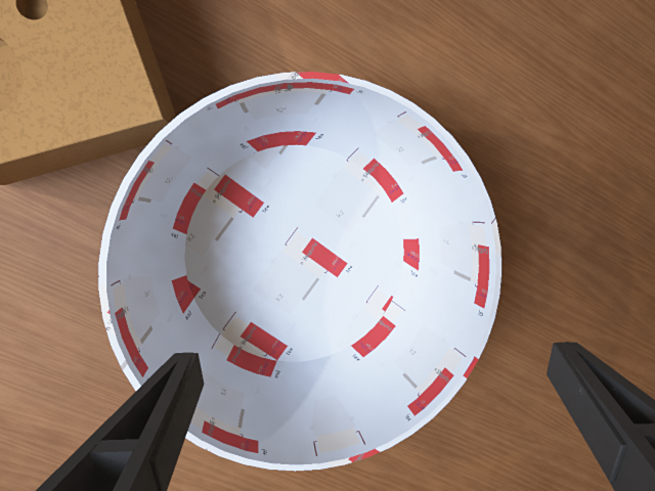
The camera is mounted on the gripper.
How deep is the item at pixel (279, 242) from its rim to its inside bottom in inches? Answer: approx. 4.0 in
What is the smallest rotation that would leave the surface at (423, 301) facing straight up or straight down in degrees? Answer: approx. 66°
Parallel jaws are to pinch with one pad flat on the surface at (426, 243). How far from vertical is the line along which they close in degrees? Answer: approx. 66°
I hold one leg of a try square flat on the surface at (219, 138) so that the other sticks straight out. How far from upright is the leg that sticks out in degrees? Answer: approx. 71°
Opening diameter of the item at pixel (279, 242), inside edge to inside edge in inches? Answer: approx. 8.6 in
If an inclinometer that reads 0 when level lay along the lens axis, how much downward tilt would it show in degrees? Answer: approx. 79°
